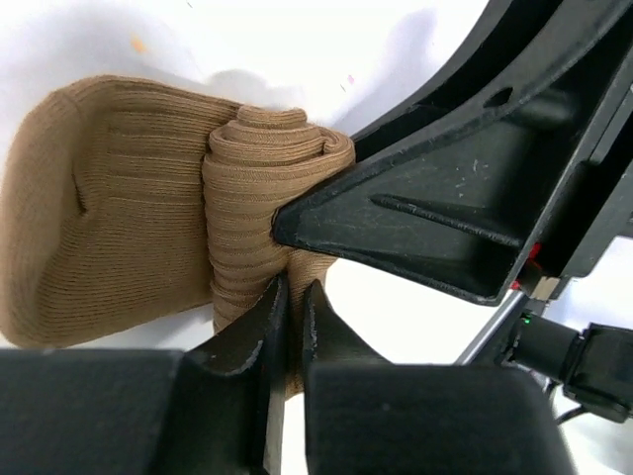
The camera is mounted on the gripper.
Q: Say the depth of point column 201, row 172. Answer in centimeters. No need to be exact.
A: 14
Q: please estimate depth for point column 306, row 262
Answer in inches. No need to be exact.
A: 5
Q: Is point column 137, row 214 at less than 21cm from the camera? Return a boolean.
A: true
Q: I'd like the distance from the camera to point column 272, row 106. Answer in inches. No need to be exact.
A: 6
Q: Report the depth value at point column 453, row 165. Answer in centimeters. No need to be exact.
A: 12
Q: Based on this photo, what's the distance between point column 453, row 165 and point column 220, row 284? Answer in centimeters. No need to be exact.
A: 9
